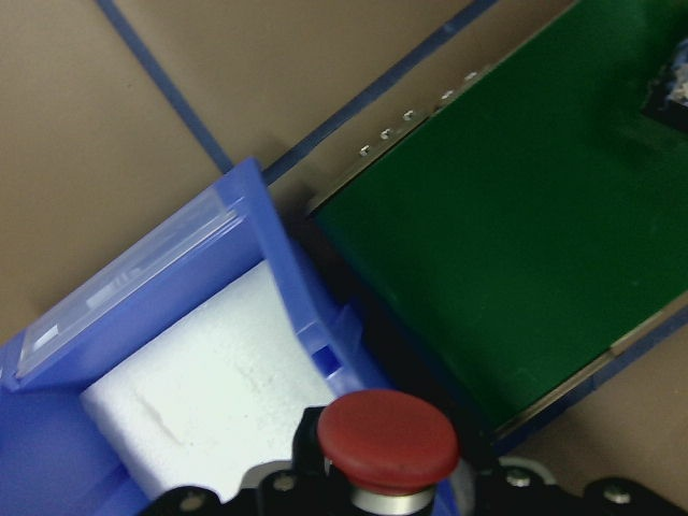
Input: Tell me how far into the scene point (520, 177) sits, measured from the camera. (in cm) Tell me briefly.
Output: Somewhere near 25.0cm.
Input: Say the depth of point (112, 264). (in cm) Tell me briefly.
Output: 29.4cm, roughly.
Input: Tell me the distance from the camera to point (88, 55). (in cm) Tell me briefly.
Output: Somewhere near 33.8cm.
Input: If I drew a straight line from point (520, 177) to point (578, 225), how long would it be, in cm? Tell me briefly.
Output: Around 3.7cm.
